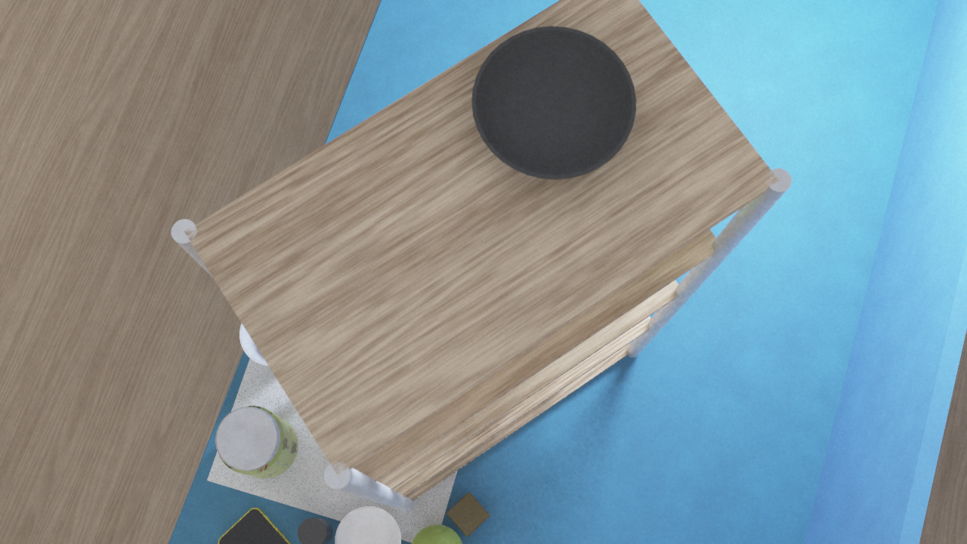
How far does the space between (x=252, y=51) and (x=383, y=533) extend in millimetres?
1306

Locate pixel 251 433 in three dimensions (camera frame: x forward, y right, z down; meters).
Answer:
(1.311, -0.288, 0.201)

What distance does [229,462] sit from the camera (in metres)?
1.303

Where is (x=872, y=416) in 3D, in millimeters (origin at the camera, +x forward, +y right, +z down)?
(1301, 481, 179)

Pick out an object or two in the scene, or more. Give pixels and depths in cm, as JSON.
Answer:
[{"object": "cylinder", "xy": [315, 531], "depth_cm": 135.1}, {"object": "cube", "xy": [468, 514], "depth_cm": 137.9}]

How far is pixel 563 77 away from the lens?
0.775 metres

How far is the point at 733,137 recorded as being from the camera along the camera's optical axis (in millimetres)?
769

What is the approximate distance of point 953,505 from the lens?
2.107 m

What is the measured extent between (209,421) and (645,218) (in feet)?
5.171

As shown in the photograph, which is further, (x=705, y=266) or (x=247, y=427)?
(x=247, y=427)

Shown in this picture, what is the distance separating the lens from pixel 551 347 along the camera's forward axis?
913 mm

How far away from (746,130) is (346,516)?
79.7cm

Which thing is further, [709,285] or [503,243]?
[709,285]

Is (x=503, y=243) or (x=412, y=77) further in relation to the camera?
(x=412, y=77)

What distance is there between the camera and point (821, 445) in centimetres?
144.5

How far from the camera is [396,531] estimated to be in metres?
1.391

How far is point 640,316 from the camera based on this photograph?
3.621 feet

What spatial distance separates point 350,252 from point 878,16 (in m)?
1.166
